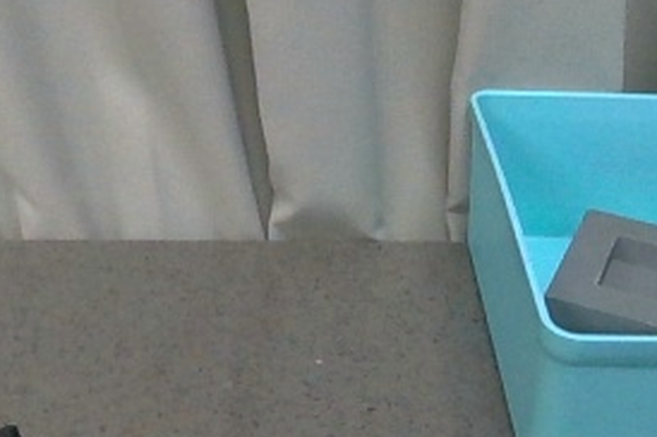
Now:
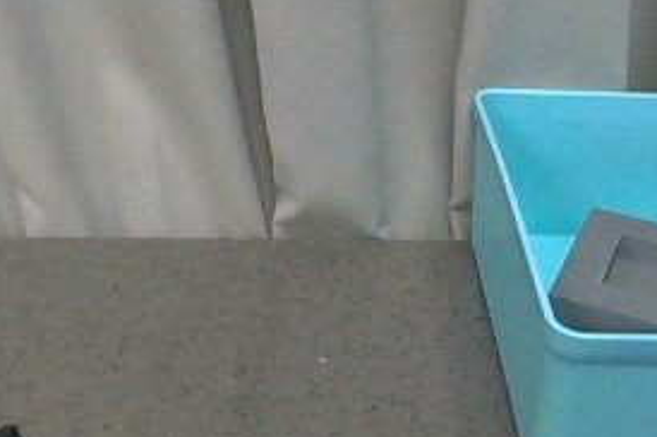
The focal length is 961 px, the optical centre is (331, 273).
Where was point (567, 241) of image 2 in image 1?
[563, 242]
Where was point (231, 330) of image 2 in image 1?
[227, 332]
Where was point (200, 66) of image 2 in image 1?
[196, 68]
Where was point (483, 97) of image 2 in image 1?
[478, 98]
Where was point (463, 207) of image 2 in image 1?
[460, 209]
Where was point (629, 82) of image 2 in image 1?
[625, 84]
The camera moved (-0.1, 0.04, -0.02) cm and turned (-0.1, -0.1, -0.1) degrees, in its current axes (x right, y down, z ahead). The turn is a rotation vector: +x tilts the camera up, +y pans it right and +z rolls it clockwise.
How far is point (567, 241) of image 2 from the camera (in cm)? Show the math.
In image 1: (563, 242)
Lens distortion: small
With the camera's turn undone = (563, 242) rotated by (0.1, 0.1, 0.1) degrees = (565, 241)
Parallax in x = 565 - 567 = -2 px, too small to triangulate
Depth ≈ 63.0 cm
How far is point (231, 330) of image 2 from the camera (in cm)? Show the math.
In image 1: (227, 332)
Lens distortion: small
With the camera's turn undone = (227, 332) rotated by (0.1, 0.1, 0.1) degrees = (229, 330)
Parallax in x = 229 - 231 = -2 px, too small to triangulate
Depth ≈ 55.1 cm
